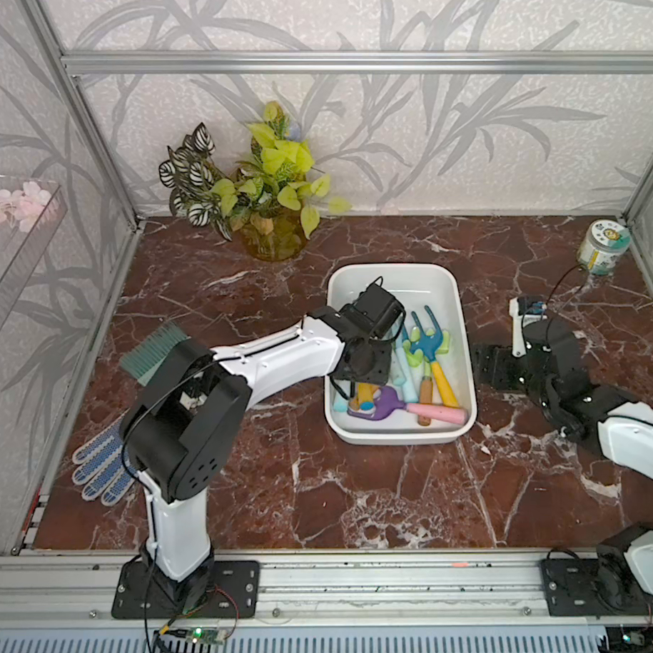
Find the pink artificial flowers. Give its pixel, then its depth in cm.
(21, 208), 78.2 cm
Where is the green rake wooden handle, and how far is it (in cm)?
(416, 355), 97.1 cm
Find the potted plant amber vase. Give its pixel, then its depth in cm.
(267, 205), 101.5 cm
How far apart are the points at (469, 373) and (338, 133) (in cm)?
55.7
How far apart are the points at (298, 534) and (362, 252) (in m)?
0.578
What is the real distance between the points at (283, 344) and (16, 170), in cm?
61.2
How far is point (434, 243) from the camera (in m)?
1.184
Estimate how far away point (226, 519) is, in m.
0.816
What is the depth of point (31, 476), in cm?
90.1
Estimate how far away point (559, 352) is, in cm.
66.0
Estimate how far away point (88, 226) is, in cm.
109.4
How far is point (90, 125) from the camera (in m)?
1.040
